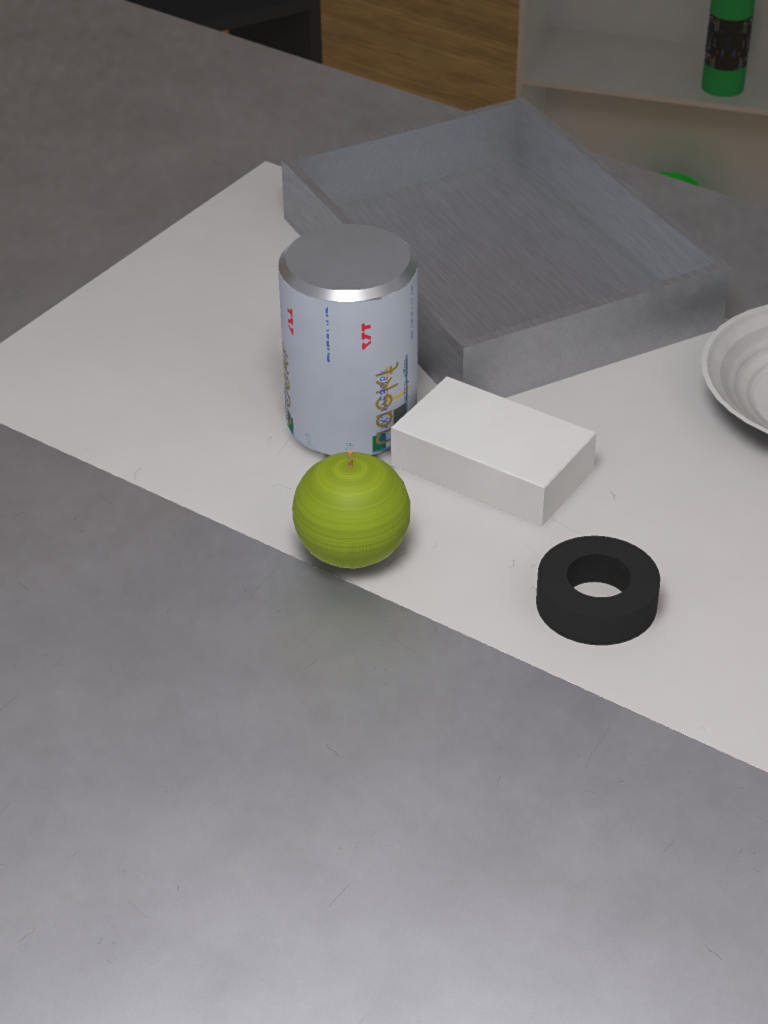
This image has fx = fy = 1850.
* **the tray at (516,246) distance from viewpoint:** 118.4 centimeters.
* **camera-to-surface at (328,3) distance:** 356.4 centimeters.
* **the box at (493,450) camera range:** 98.2 centimeters.
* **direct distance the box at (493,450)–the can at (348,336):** 9.8 centimeters.
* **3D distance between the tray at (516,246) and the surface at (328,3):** 252.1 centimeters.
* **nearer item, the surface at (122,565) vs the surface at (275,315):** The surface at (122,565).
